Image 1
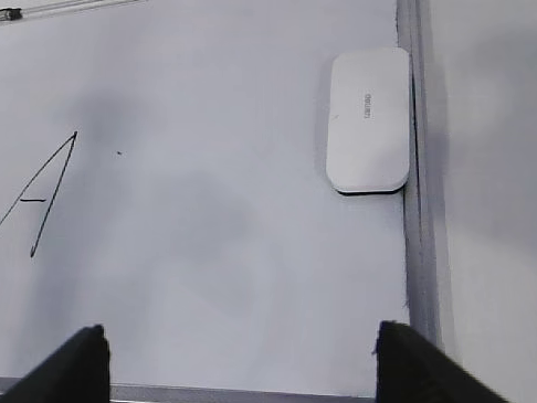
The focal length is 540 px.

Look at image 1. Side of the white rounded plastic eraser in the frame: right.
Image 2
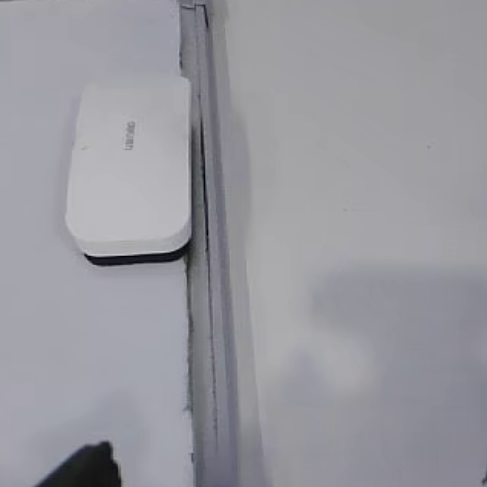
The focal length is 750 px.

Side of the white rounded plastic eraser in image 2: left.
